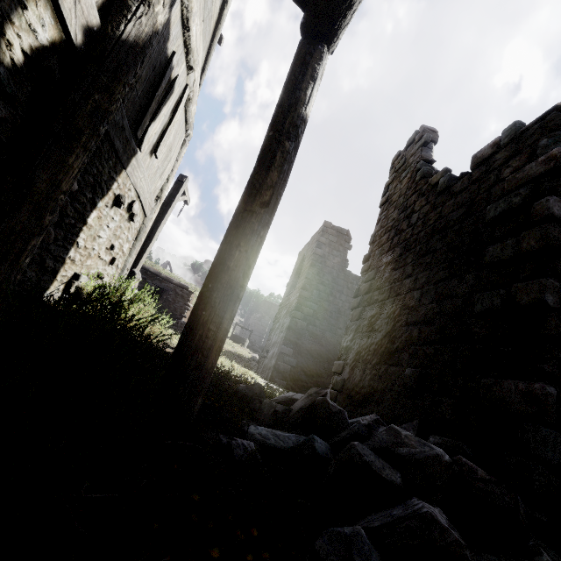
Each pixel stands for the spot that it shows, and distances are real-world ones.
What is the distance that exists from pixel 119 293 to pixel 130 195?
192cm

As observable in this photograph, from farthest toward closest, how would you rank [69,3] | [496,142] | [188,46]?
[496,142] > [188,46] > [69,3]

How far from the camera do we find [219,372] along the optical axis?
18.1 feet

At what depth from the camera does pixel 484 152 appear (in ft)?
18.4

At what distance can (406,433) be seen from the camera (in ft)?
8.55

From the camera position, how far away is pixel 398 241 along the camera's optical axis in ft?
25.7

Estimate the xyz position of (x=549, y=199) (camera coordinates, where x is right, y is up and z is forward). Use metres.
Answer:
(3.62, 1.09, 3.78)

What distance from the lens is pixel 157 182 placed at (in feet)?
22.4

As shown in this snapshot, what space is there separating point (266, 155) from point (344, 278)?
48.6 ft

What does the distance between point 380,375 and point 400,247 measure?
349 cm

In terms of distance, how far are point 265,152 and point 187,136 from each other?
5.63m

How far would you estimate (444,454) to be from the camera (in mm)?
2465

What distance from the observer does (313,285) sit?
16703 mm

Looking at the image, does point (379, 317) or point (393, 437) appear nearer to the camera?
point (393, 437)

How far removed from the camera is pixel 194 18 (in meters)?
4.57

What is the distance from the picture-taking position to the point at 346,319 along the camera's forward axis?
54.6 ft

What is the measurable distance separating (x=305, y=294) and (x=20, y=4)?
1510cm

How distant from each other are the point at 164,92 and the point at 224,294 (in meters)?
4.33

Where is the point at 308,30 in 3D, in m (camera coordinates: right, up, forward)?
(0.35, 3.11, 3.48)

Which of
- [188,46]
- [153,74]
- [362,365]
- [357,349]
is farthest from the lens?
[357,349]

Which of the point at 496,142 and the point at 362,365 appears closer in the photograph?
the point at 496,142

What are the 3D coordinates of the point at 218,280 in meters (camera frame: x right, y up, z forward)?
(-0.61, 0.00, 2.77)

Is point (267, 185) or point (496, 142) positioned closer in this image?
point (267, 185)
